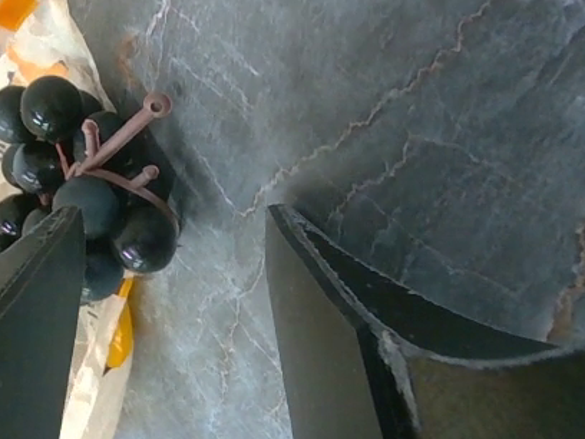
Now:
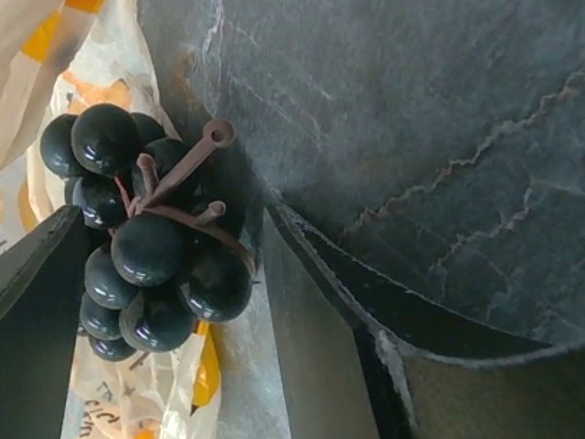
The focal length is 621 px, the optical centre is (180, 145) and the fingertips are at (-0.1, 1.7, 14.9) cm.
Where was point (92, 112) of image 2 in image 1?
[39, 83]
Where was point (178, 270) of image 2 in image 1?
[113, 226]
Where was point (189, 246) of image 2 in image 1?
[123, 206]
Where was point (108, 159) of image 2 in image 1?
[53, 125]
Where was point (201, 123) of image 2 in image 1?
[139, 98]
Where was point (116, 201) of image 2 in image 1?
[55, 167]
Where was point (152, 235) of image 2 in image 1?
[90, 195]
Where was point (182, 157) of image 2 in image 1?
[121, 125]
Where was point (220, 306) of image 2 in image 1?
[148, 256]
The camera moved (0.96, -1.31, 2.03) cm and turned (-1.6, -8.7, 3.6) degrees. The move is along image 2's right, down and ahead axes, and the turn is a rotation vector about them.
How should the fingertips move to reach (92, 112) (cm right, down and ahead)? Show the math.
Match in image 1: (39, 83)
Lens distortion: small
Corrected for the turn = (39, 83) rotated by (1.6, 8.7, -3.6) degrees = (131, 73)
Parallax in x = 131 - 92 = 39 px
Pixels from centre = 131 - 180 = -49 px
Depth = (focal length × move right - pixels from centre × move ahead) / parallax = (621 × 0.96 - (-49) × 2.03) / 39 = (596.16 - (-99.47)) / 39 = 695.63 / 39 = 17.8 cm
Right of the camera = (x - centre x) × depth / focal length = (92 - 180) × 17.8 / 621 = -2.5 cm
Down from the camera = (y - centre y) × depth / focal length = (112 - 145) × 17.8 / 621 = -0.9 cm
Offset = (right, down, depth) - fingertips = (-2.5, -0.9, 17.8) - (-0.1, 1.7, 14.9) = (-2.4, -2.6, 2.9) cm
Between the fingers? no
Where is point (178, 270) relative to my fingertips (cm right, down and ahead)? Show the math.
Match in image 1: (113, 226)
Lens distortion: small
Corrected for the turn = (113, 226) rotated by (1.6, 8.7, -3.6) degrees = (212, 209)
Parallax in y = 209 - 270 = -61 px
Pixels from centre = 209 - 145 = 64 px
Depth = (focal length × move down - pixels from centre × move ahead) / parallax = (621 × (-1.31) - 64 × 2.03) / (-61) = (-813.51 - 129.92) / (-61) = -943.43 / (-61) = 15.5 cm
Right of the camera = (x - centre x) × depth / focal length = (178 - 180) × 15.5 / 621 = 0.0 cm
Down from the camera = (y - centre y) × depth / focal length = (270 - 145) × 15.5 / 621 = 3.1 cm
Offset = (right, down, depth) - fingertips = (0.0, 3.1, 15.5) - (-0.1, 1.7, 14.9) = (0.1, 1.4, 0.6) cm
Between the fingers? maybe
